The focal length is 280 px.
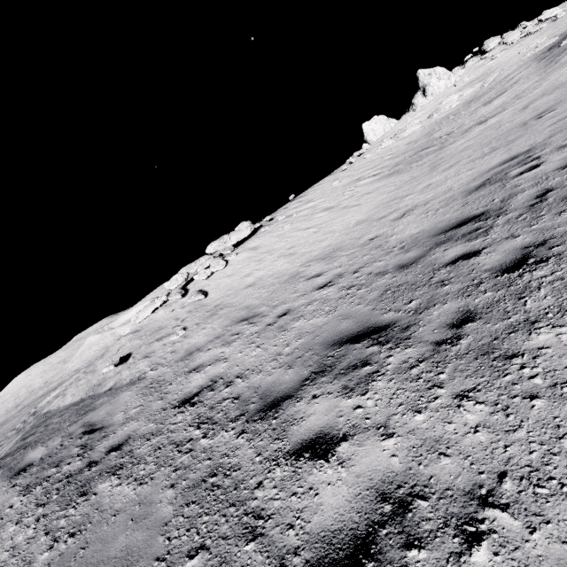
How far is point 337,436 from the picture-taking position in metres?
2.99

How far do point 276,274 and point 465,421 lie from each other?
8.60 m

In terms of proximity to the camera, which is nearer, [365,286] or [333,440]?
[333,440]

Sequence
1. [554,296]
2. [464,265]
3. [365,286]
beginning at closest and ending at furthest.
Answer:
[554,296] < [464,265] < [365,286]

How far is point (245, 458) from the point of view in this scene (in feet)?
11.2

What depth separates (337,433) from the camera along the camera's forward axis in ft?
9.91

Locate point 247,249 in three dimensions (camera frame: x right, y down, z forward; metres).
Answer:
(-1.89, -1.80, 14.94)

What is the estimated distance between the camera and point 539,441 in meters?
2.02

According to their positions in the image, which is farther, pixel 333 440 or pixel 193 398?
pixel 193 398

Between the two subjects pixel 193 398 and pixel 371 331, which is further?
pixel 193 398

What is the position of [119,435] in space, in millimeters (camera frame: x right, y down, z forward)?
(-3073, 2841, 5301)

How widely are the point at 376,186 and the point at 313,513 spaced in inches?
602

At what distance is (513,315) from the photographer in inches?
124

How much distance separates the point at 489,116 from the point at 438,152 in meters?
3.41

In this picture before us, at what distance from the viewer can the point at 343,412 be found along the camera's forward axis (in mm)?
3236

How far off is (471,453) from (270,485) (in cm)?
189

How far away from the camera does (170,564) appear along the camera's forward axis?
2.62m

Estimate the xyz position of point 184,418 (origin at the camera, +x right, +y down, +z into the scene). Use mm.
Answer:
(-1726, 2360, 4953)

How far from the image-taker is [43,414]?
34.4 feet

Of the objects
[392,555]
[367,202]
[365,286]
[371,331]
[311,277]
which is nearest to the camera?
[392,555]

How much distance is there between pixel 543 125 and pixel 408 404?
11860 millimetres

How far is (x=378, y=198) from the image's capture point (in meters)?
13.4

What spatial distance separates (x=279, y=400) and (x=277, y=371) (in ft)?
2.67
